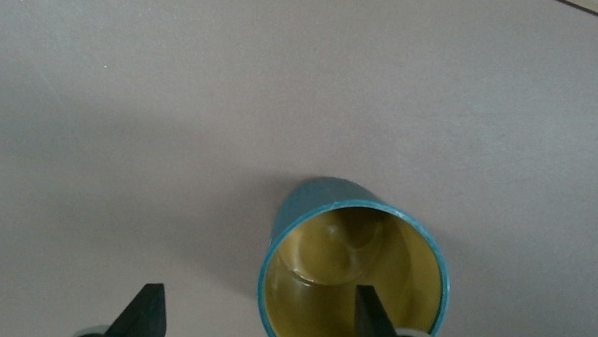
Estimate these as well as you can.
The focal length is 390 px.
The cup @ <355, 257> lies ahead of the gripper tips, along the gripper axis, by 9.6cm.
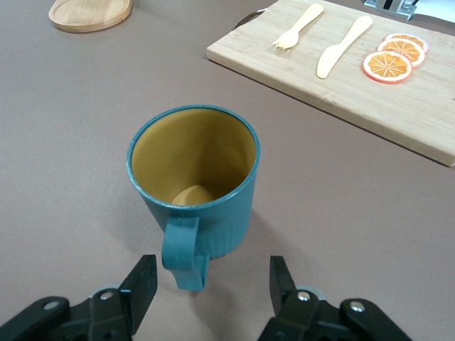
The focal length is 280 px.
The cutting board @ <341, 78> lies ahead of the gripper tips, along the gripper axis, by 19.2cm.
